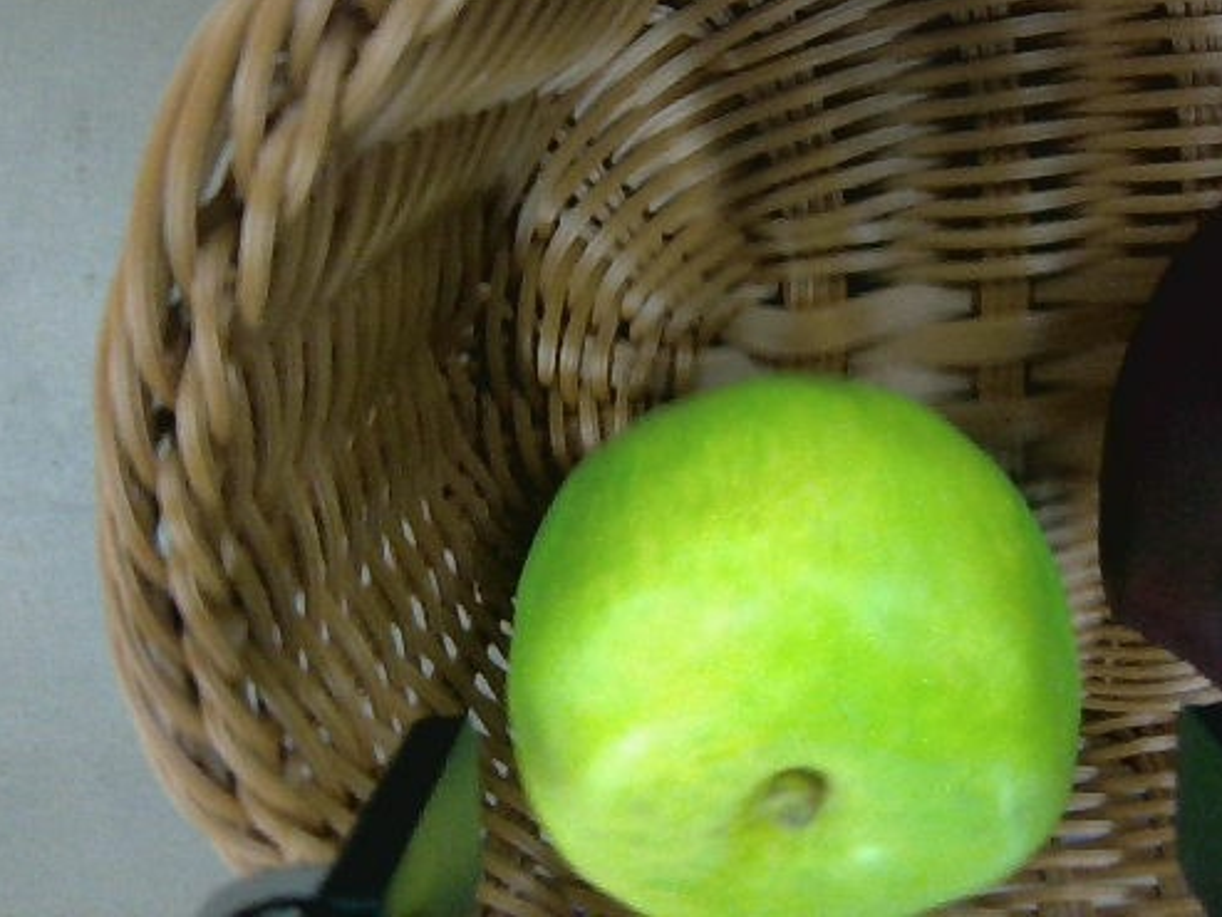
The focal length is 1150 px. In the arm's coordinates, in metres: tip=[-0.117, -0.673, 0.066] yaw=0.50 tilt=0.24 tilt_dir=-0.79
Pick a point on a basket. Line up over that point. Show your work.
Basket: pixel (682, 60)
Spot straight below the gripper: (818, 737)
Offset right in the image ~ -0.014 m
Offset up in the image ~ 0.086 m
Image right, in the arm's axes = (cos(yaw), sin(yaw)) = (cos(0.50), sin(0.50)) = (0.878, 0.479)
Image up, in the arm's axes = (-sin(yaw), cos(yaw)) = (-0.479, 0.878)
Move = offset right * image right + offset up * image up = -0.014 * (0.878, 0.479) + 0.086 * (-0.479, 0.878) = (-0.053, 0.069) m
Target = tip + move = (-0.117, -0.673) + (-0.053, 0.069) = (-0.170, -0.604) m
Distance to move = sqrt((-0.053)**2 + 0.069**2) = 0.087 m
Lined up already (within 0.02 m)? 0.087 >= 0.02, so no
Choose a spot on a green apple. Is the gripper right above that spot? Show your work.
Green apple: pixel (796, 680)
Spot straight below the gripper: (818, 737)
Offset right in the image ~ -0.005 m
Offset up in the image ~ 0.019 m
Image right, in the arm's axes = (cos(yaw), sin(yaw)) = (cos(0.50), sin(0.50)) = (0.878, 0.479)
Image up, in the arm's axes = (-sin(yaw), cos(yaw)) = (-0.479, 0.878)
Move = offset right * image right + offset up * image up = -0.005 * (0.878, 0.479) + 0.019 * (-0.479, 0.878) = (-0.013, 0.014) m
Target = tip + move = (-0.117, -0.673) + (-0.013, 0.014) = (-0.130, -0.659) m
Distance to move = sqrt((-0.013)**2 + 0.014**2) = 0.019 m
Lined up (within 0.02 m)? 0.019 < 0.02, so yes
